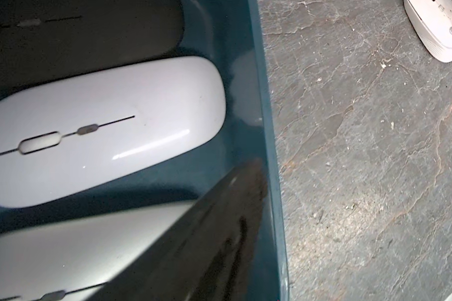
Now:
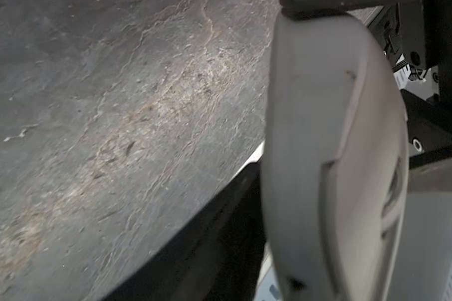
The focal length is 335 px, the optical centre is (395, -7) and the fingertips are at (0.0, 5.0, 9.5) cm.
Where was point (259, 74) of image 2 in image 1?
out of view
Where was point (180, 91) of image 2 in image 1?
[419, 209]
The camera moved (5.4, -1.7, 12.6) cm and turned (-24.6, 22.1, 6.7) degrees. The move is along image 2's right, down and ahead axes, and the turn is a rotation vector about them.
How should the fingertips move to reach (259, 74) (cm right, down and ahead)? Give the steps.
In image 1: out of view, so can't triangulate
Depth by eye ≈ 29.3 cm
Right of the camera ≈ -12.0 cm
Down from the camera ≈ 6.6 cm
From the fingertips = (right, down, depth) − fingertips = (-12.0, 6.6, 29.3) − (0.0, 5.0, 9.5) = (-12.0, 1.6, 19.8) cm
Between the fingers? no
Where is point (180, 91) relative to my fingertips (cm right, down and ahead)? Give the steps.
In image 1: (419, 209)
Lens distortion: small
With the camera's turn undone = (419, 209) rotated by (24.6, -22.1, -6.7) degrees = (306, 48)
Shift in x = 306 − 180 = 126 px
Pixels from centre = 306 − 395 = -89 px
Depth = (focal length × move right − pixels from centre × move ahead) ÷ shift = (335 × 5.4 − (-89) × 12.6) ÷ 126 = (1809 − (-1121.4)) ÷ 126 = 2930.4 ÷ 126 = 23.3 cm
Right of the camera ≈ -15.0 cm
Down from the camera ≈ 6.4 cm
From the fingertips = (right, down, depth) − fingertips = (-15.0, 6.4, 23.3) − (0.0, 5.0, 9.5) = (-15.0, 1.4, 13.8) cm
Between the fingers? no
